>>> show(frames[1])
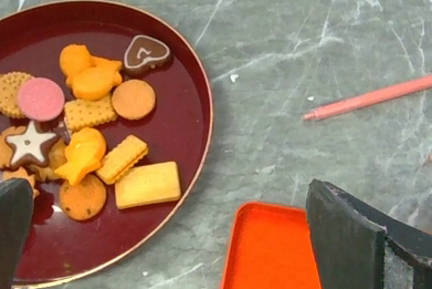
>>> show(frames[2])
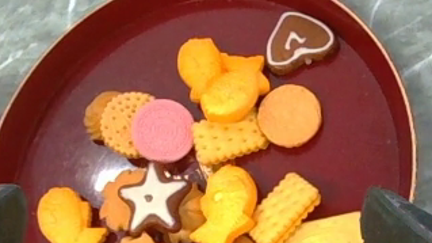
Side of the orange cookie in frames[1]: left.
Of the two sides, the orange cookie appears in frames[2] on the right.
